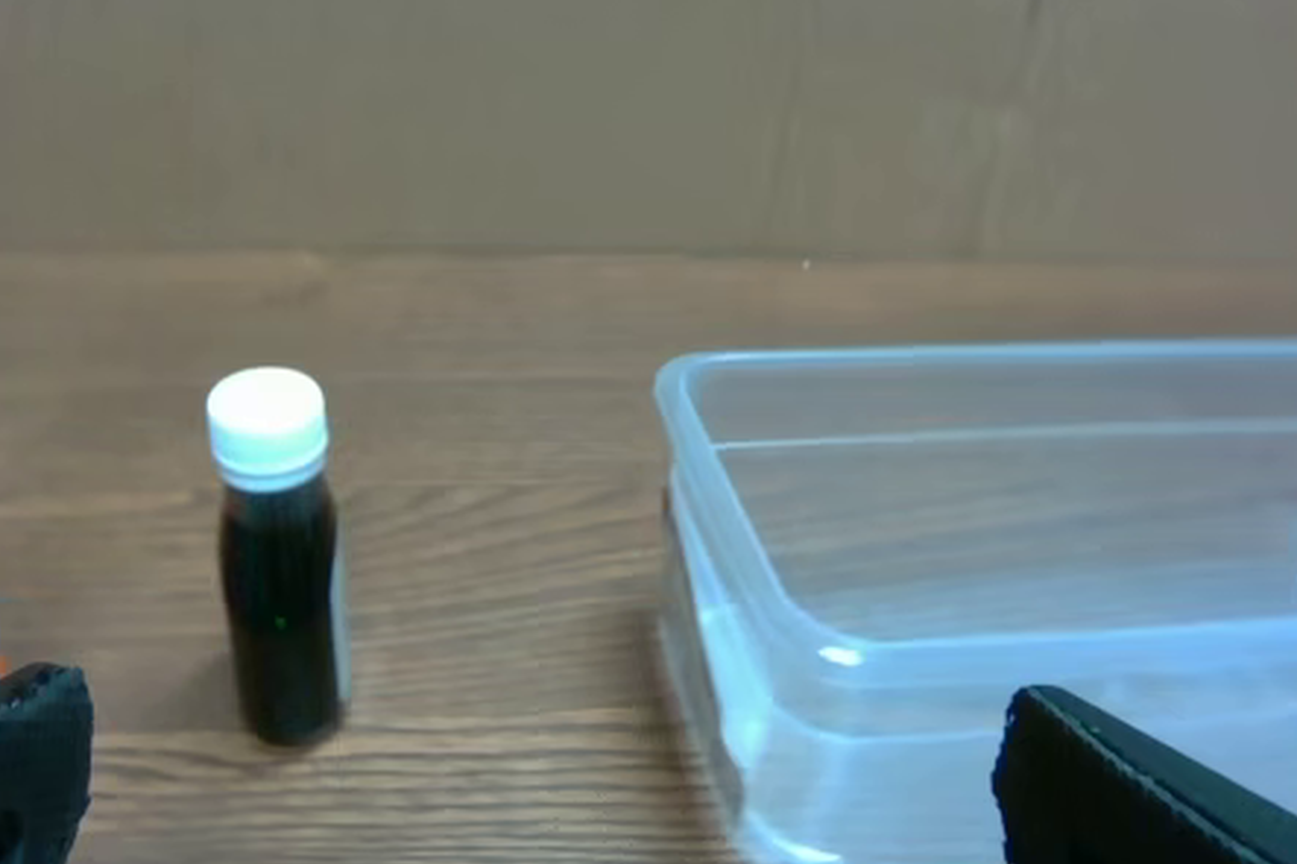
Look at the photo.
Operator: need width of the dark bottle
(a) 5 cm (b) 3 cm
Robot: (b)
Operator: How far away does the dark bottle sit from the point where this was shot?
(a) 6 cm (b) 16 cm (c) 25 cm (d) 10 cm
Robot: (c)
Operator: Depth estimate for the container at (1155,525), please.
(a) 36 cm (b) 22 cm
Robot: (a)
